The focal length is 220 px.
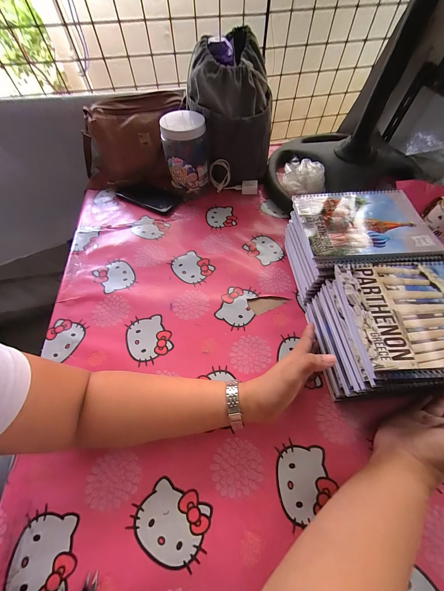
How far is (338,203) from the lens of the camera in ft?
1.279

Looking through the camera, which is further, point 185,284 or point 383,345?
point 185,284

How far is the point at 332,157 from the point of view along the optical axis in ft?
1.755

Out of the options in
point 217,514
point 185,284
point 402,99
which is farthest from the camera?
point 402,99

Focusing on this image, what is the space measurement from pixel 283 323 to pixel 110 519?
1.165 ft

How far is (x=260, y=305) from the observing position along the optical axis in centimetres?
41.6

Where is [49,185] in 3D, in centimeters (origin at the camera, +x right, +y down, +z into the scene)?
(-51.6, -32.8, 66.6)

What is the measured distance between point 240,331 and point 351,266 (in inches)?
7.87

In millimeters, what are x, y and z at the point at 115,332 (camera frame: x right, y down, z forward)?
(-188, 66, 395)

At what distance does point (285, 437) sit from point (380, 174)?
613 millimetres

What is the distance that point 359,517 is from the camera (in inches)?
8.48

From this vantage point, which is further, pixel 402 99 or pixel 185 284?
pixel 402 99

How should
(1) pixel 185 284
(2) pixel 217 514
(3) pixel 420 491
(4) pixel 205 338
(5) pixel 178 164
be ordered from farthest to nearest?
(5) pixel 178 164, (1) pixel 185 284, (4) pixel 205 338, (2) pixel 217 514, (3) pixel 420 491

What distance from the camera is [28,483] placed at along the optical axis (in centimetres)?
28.9

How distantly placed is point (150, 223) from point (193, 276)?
0.185 m

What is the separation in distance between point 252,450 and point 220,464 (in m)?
0.046

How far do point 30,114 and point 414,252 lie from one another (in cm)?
85.3

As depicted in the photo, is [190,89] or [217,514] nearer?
[217,514]

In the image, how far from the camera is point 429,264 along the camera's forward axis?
0.319m

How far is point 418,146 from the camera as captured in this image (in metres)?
0.818

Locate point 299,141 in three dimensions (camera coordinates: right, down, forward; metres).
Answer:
(0.232, -0.460, 0.668)

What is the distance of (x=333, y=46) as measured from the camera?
0.574m

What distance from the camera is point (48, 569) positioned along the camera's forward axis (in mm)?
251
